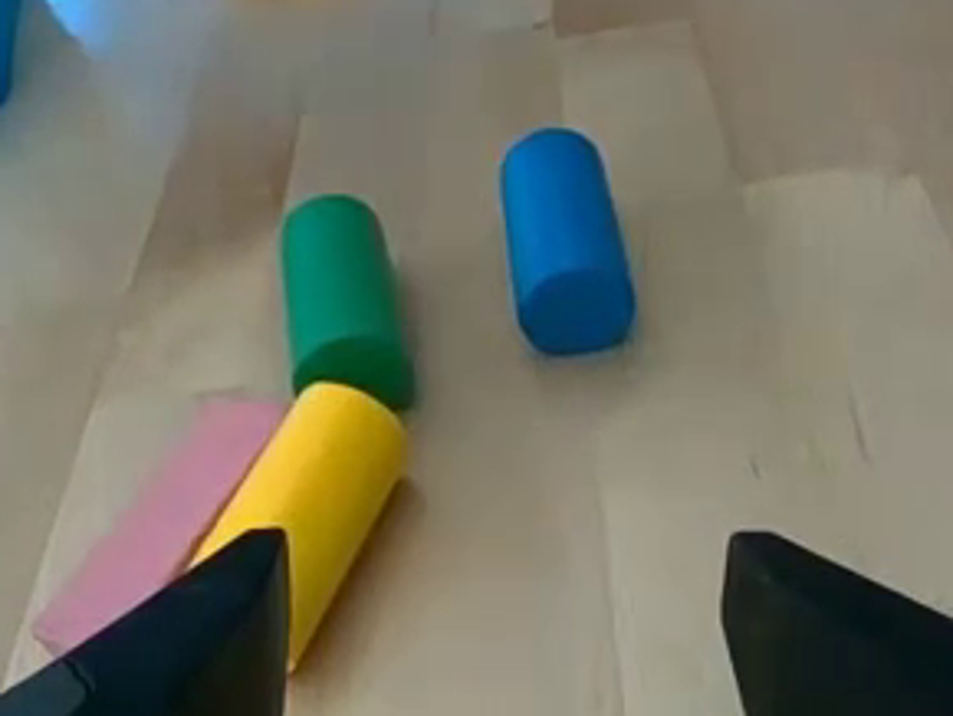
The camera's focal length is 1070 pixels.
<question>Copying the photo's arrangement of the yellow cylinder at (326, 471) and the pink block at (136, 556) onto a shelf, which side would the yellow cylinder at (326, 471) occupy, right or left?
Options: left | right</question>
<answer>right</answer>
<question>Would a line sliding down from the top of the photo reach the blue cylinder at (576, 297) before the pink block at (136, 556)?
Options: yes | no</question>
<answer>yes</answer>
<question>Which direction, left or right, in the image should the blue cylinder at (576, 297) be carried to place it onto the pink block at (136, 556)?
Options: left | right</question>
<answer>left</answer>
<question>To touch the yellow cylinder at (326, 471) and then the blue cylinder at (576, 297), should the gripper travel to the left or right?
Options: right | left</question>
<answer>right</answer>
